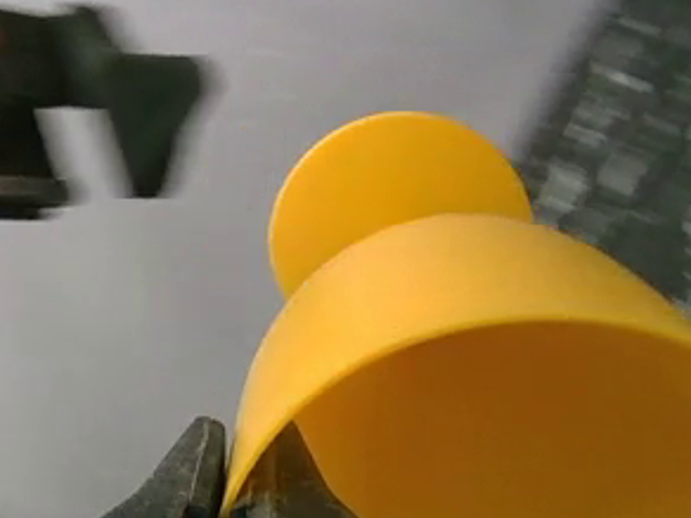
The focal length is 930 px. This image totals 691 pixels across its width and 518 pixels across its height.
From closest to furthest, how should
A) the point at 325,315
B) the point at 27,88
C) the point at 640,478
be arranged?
the point at 325,315 < the point at 640,478 < the point at 27,88

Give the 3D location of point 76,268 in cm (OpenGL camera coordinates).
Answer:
(-22.3, -0.8, -75.9)

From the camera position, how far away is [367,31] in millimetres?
748

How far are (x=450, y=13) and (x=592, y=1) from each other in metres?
0.112

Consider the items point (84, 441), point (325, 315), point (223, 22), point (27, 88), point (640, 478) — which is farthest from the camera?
point (84, 441)

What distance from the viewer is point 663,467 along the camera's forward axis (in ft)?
0.502

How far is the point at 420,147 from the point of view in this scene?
0.261m

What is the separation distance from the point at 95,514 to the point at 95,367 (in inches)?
6.14

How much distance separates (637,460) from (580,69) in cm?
61.2

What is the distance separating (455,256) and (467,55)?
66.7cm

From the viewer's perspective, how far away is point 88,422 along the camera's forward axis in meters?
0.812

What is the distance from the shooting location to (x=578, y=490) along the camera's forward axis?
167mm

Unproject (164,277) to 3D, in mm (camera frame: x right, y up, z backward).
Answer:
(-154, -17, -780)

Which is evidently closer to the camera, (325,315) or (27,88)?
(325,315)

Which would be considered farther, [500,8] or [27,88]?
[500,8]

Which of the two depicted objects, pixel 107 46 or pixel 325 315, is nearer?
pixel 325 315

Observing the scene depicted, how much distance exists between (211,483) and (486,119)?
0.706 meters

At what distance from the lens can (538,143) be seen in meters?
0.740

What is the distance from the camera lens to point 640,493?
15.7 centimetres

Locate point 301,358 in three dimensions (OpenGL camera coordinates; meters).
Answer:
(-0.006, -0.013, -0.118)

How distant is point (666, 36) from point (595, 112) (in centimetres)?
6.8

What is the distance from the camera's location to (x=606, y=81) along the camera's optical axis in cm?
69.4

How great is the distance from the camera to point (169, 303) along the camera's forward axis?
0.790 m
